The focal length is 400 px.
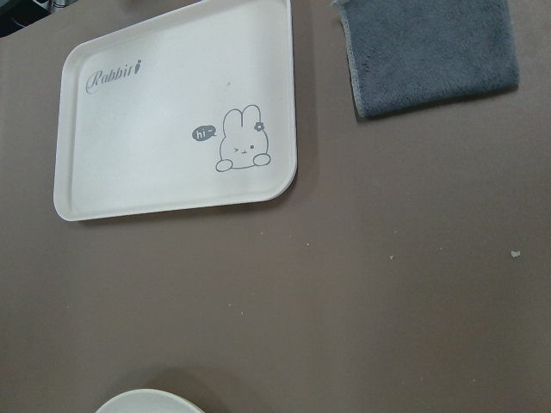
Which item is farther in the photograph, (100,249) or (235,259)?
(100,249)

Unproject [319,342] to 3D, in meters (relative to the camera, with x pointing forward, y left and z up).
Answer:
(0.332, -0.036, -0.114)

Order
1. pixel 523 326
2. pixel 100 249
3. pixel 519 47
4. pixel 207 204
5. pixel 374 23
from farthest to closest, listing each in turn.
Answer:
pixel 100 249
pixel 207 204
pixel 374 23
pixel 519 47
pixel 523 326

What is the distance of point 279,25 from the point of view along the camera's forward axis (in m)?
0.393

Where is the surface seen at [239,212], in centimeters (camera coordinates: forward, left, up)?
(38.2, 3.5, -0.7)

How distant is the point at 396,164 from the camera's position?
1.075 feet

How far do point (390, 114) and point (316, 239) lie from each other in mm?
123

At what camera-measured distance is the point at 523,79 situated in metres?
0.298

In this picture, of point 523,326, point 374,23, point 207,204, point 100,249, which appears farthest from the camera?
point 100,249

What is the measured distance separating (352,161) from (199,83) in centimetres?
19.2

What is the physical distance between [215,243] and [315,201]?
4.27 inches

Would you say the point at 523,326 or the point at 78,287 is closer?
the point at 523,326

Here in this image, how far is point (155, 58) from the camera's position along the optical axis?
0.457 m

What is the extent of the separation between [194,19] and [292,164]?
0.710 ft

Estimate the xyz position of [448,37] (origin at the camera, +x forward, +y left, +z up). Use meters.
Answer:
(0.317, -0.137, 0.134)

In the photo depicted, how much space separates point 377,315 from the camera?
1.039 ft

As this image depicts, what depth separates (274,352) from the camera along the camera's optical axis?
0.347m

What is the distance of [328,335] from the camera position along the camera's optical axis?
1.082 ft

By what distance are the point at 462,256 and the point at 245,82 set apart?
0.256 metres

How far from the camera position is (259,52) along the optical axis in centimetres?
39.8

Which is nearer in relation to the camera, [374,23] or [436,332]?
[436,332]

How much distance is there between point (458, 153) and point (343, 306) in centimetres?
15.2

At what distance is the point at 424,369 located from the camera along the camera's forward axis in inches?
11.69
